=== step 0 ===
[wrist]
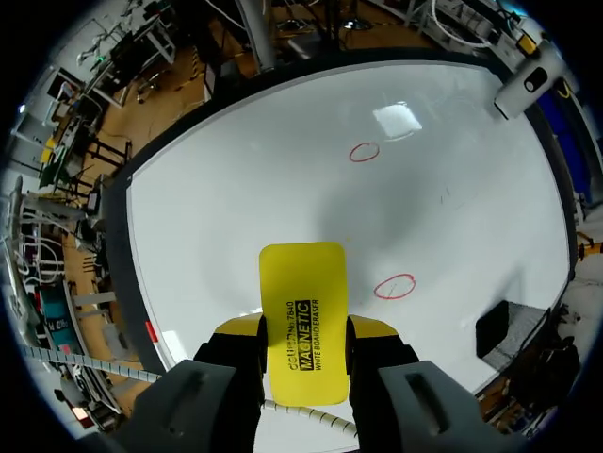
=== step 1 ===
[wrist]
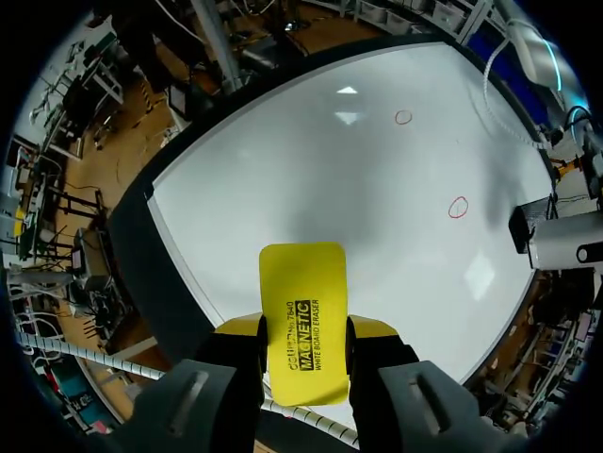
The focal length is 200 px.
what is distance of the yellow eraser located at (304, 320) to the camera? Looks like 93 millimeters.
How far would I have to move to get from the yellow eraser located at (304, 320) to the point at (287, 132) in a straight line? Straight line: 228 millimeters.
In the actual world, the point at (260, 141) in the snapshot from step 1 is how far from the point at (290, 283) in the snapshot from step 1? That's roughly 208 millimeters.
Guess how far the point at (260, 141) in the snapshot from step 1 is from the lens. Estimated at 238 millimeters.
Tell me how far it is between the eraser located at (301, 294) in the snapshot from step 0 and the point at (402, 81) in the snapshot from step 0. Close to 325 millimeters.
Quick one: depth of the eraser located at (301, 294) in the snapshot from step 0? That's 98 millimeters.
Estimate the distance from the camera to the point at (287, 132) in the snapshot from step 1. The camera is 239 millimeters from the point at (287, 132) in the snapshot from step 1.
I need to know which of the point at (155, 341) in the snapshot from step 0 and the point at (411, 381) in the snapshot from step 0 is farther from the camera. Looks like the point at (155, 341) in the snapshot from step 0.
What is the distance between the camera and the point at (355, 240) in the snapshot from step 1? Roughly 220 millimeters from the viewpoint.
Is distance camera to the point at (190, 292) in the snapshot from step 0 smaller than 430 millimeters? yep
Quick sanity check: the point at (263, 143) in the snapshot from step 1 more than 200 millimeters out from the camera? yep
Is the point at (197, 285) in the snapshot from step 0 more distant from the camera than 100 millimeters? yep
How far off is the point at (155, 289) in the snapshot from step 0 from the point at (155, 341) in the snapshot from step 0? roughly 94 millimeters
